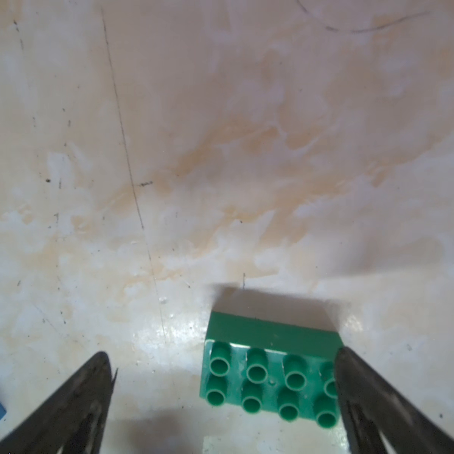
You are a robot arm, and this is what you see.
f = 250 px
[request] Forward gap along the approach axis between gripper tips and the lime green brick seen at [266, 361]?
Options: 42 millimetres | 19 millimetres | 90 millimetres | 9 millimetres
[reply] 9 millimetres
[request] Sighting down the gripper, is the lime green brick seen at [266, 361] within 8.6 millimetres of that line?
Options: No | Yes
[reply] No
